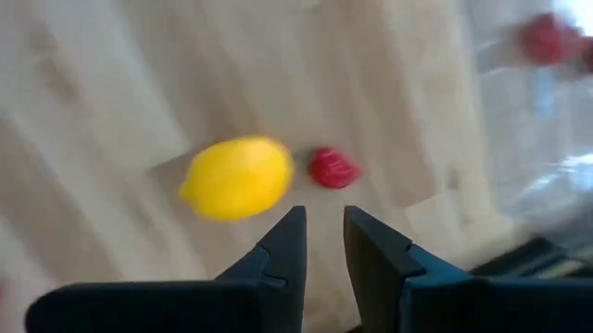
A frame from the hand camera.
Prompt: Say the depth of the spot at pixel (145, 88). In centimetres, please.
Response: 19.8

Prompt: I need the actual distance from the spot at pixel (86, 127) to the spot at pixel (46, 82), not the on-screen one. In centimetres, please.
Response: 3.4

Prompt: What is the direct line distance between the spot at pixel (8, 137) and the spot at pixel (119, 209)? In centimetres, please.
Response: 7.8

